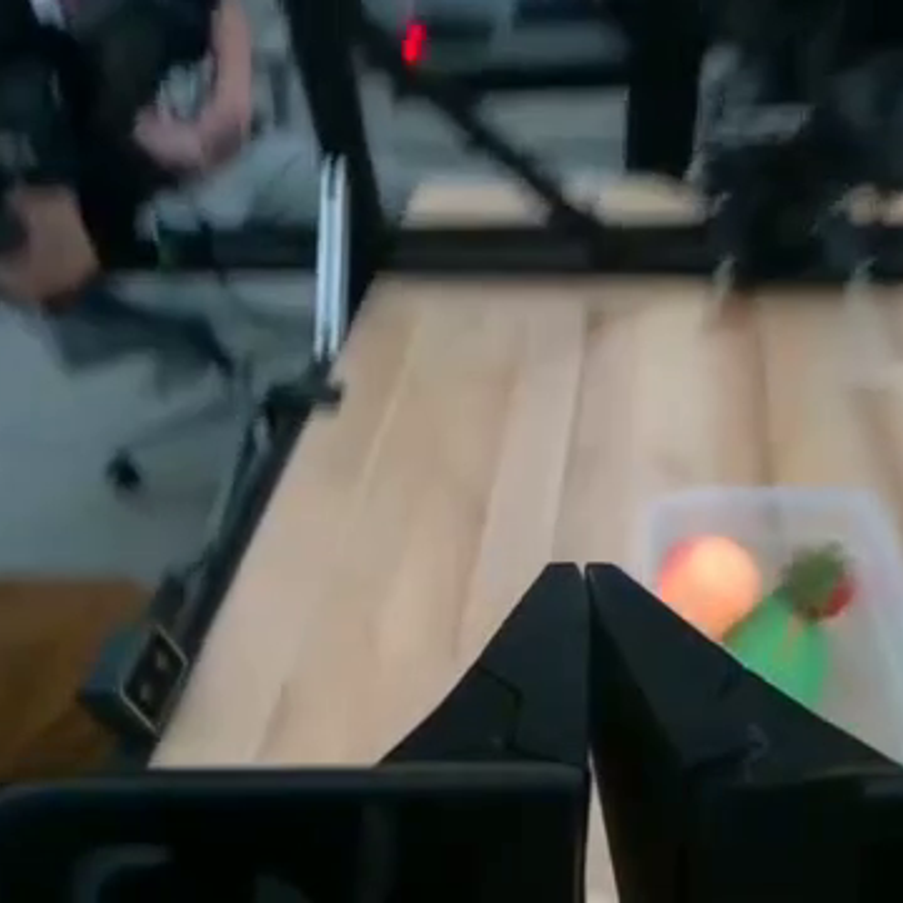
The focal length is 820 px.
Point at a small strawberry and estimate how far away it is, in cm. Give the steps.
Position in the image: (818, 585)
Endpoints: (805, 550), (828, 619)
Size in the image = √((828 − 805)² + (619 − 550)²) = 73 px
Actual size ≈ 3.6 cm
Depth = focal length × actual size / size in the image = 820 × 3.6 / 73 = 40.4 cm
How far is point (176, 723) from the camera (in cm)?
43.5
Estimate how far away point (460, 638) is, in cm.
45.9
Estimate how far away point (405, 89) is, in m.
0.61
